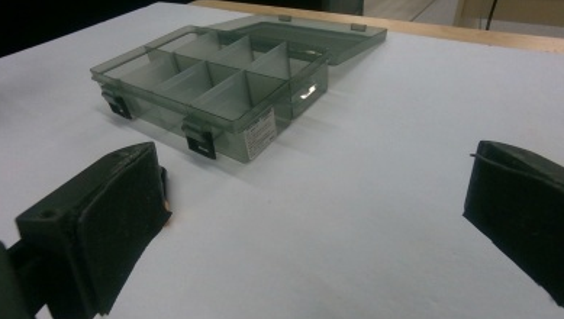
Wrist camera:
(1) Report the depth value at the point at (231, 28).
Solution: 19.0 inches
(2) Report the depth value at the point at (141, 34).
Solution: 20.2 inches
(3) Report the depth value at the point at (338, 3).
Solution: 71.4 inches
